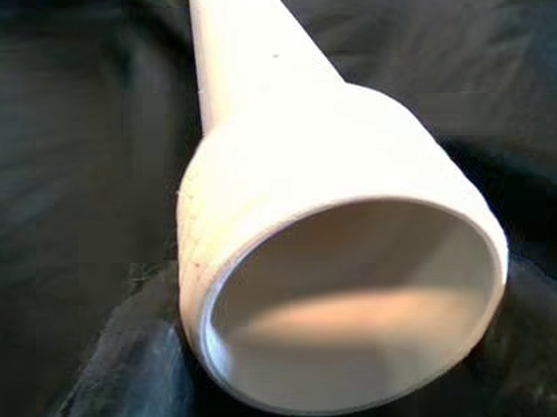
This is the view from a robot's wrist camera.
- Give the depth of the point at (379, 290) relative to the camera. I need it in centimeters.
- About 8.7 cm from the camera.
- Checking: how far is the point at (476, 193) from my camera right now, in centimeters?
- I'd say 7.0 cm.
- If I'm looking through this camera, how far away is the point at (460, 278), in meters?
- Close to 0.076 m.
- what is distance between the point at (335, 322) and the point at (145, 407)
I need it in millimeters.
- Around 37 mm.
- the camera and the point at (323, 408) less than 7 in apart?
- Yep
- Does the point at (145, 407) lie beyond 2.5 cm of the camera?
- Yep
